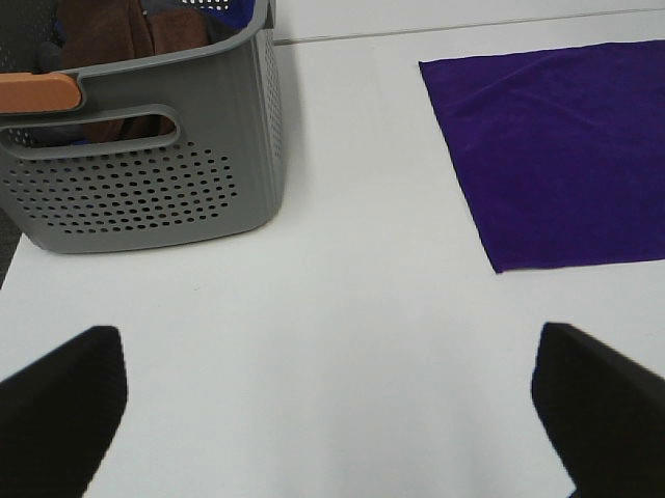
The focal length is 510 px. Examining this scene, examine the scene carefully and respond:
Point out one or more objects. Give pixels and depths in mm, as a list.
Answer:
- basket (147, 167): 394 mm

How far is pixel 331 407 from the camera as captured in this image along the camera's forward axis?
14.49 inches

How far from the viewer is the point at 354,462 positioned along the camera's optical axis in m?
0.343

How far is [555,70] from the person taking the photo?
0.609 metres

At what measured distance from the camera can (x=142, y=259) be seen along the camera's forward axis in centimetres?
46.8

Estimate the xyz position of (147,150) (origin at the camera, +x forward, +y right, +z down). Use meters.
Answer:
(0.383, -0.136, -0.056)

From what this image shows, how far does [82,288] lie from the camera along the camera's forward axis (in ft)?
1.481

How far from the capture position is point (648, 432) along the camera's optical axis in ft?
0.273

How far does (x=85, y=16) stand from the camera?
532 millimetres

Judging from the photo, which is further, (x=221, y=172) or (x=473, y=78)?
(x=473, y=78)

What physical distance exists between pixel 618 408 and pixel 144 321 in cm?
39.5

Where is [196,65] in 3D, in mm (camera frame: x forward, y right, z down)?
(337, -87, -105)

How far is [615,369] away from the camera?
95mm

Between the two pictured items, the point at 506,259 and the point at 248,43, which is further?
the point at 506,259

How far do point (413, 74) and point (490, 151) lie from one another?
0.545 ft

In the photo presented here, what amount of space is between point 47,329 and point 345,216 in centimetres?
27.2

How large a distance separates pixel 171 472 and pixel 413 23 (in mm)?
621

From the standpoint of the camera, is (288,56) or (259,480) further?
(288,56)
